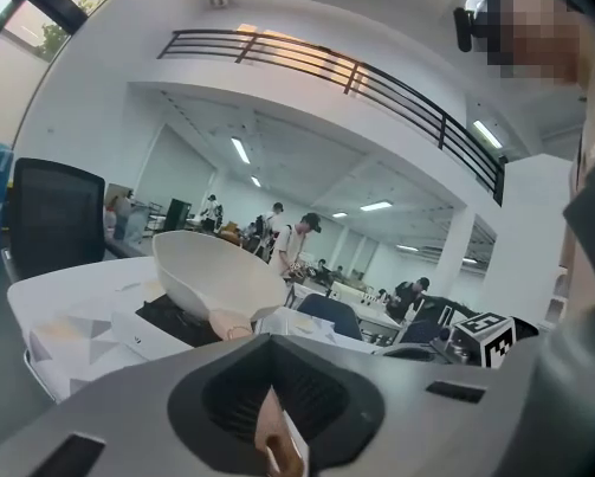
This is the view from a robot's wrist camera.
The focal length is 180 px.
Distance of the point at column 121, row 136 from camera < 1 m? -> no
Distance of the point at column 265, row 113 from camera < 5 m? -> yes
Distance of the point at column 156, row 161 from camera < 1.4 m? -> no
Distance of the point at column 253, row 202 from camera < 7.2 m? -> yes
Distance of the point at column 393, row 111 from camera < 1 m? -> no
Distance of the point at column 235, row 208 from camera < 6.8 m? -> yes
